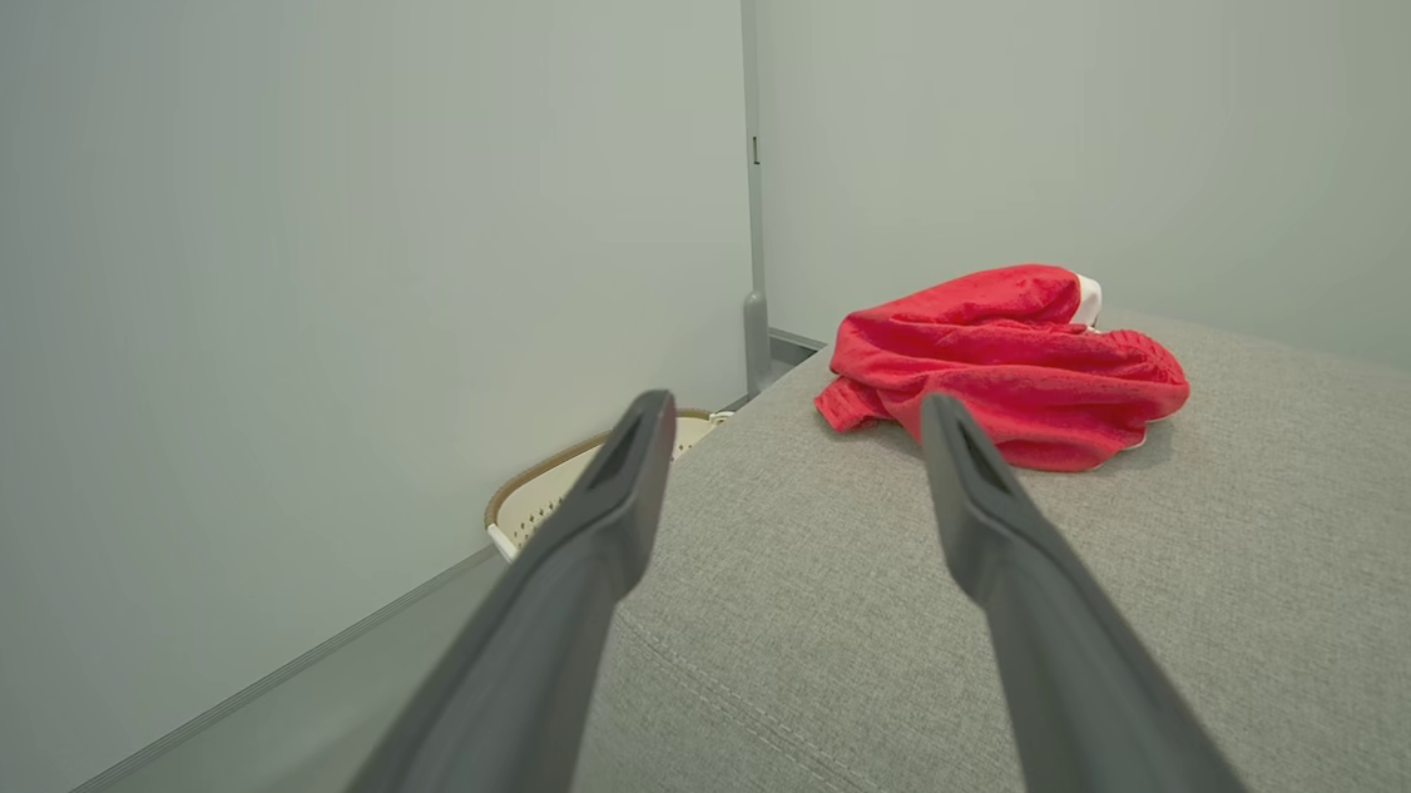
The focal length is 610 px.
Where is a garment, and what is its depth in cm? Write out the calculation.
Position in the image: (1004, 363)
Endpoints: (840, 328), (1188, 396)
Span in the image = √((1188 − 840)² + (396 − 328)²) = 355 px
Actual span ≈ 19.9 cm
Depth = focal length × actual span ÷ span in the image = 610 × 19.9 ÷ 355 = 34.2 cm
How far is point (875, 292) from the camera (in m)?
1.03
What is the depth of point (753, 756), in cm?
24.7
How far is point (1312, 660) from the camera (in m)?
0.23
